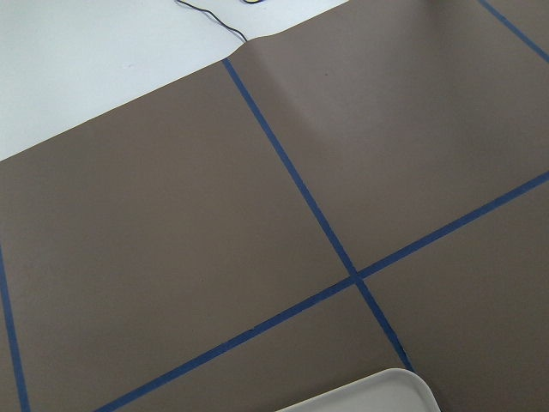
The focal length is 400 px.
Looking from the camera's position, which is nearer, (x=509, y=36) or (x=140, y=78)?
(x=509, y=36)

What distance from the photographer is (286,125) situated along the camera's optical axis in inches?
22.11

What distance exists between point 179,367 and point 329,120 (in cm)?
36.9

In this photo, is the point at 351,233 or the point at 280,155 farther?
the point at 280,155

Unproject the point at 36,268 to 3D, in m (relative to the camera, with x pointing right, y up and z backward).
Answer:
(-0.310, -0.078, -0.517)

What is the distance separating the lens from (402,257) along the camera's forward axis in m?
0.467

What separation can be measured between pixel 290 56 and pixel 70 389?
1.748ft

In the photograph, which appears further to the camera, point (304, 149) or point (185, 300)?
point (304, 149)

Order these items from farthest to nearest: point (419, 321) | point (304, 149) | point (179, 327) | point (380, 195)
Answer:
point (304, 149)
point (380, 195)
point (179, 327)
point (419, 321)

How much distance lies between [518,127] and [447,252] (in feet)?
0.668

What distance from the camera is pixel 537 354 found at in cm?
40.9

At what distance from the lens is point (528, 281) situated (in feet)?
1.439

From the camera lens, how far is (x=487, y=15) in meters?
0.602

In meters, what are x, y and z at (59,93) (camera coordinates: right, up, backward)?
(-0.424, 0.227, -0.784)

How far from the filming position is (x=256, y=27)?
0.799 meters

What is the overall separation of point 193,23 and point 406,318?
0.706m

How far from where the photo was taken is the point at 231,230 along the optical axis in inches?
19.93

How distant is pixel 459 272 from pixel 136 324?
37.8 cm

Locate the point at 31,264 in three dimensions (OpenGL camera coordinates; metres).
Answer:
(-0.318, -0.074, -0.520)

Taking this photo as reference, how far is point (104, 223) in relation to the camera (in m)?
0.532

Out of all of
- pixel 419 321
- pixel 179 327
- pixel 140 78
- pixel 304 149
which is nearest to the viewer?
pixel 419 321

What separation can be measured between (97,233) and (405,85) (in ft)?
1.540

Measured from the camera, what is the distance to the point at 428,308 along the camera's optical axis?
1.443 feet
